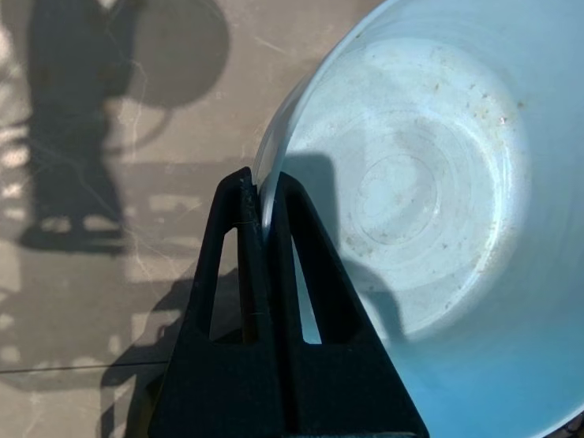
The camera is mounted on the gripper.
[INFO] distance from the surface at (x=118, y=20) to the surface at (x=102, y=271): 0.30 m
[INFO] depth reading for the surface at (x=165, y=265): 0.65 m
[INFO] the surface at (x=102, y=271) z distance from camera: 0.61 m
